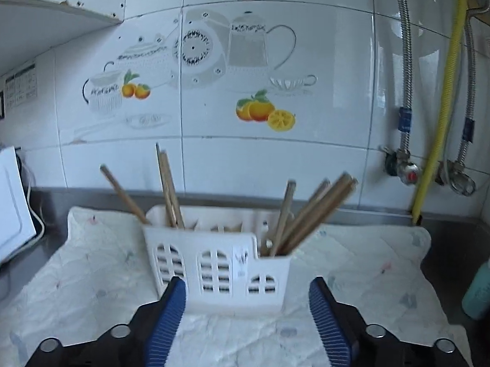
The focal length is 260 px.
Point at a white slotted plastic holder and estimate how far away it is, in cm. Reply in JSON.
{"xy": [221, 269], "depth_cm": 32.0}
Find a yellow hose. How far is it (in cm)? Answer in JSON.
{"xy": [442, 133], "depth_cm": 32.8}
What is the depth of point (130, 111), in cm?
42.7
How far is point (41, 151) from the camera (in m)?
0.492
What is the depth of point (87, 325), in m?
0.309
